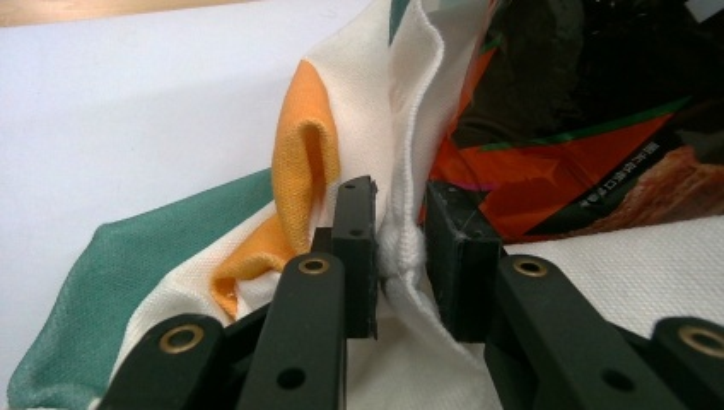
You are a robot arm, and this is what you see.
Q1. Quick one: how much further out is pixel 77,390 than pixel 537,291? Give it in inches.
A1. by 0.9 in

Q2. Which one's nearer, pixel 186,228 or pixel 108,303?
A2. Pixel 108,303, I think.

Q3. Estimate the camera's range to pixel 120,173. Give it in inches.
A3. 6.1 in, roughly.

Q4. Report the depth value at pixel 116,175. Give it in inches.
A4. 6.1 in or so.

